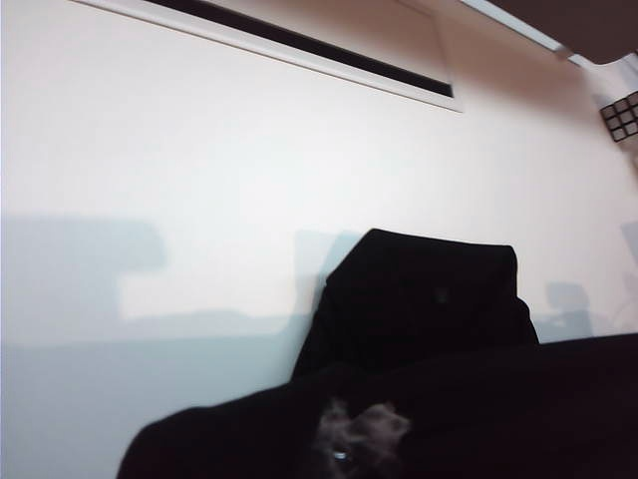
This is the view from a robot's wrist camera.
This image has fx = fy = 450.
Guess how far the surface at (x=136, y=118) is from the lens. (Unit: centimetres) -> Roughly 23.9 cm.
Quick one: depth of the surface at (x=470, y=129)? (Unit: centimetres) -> I'd say 44.7 cm.
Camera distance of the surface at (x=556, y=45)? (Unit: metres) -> The camera is 0.653 m from the surface at (x=556, y=45).
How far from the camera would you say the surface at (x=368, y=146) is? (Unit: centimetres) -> Looks like 34.7 cm.
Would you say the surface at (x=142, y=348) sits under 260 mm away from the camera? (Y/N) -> Y.
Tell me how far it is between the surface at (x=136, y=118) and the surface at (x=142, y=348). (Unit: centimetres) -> Just about 11.9 cm.
